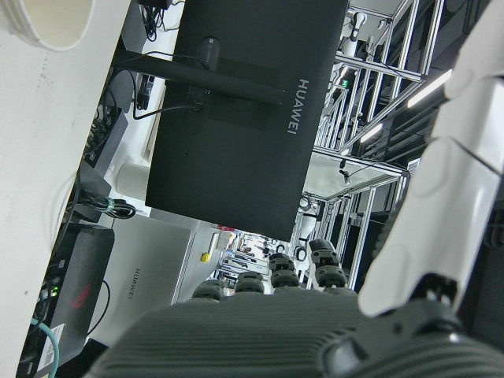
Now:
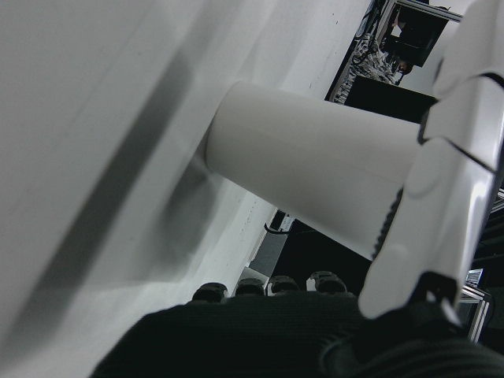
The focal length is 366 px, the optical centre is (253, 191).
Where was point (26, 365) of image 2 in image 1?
out of view
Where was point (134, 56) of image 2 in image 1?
out of view
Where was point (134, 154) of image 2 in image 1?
out of view
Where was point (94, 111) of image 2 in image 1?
out of view
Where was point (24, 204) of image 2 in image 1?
out of view
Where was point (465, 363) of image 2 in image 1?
on the gripper
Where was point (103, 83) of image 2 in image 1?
out of view
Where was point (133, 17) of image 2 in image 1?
out of view
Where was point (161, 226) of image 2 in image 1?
out of view
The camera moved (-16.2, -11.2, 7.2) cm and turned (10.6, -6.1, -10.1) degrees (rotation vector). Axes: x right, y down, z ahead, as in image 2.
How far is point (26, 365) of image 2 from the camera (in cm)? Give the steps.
Match in image 1: out of view, so can't triangulate
Depth ≈ 11.9 cm
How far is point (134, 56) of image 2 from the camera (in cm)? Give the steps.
Match in image 1: out of view, so can't triangulate
Depth ≈ 10.7 cm
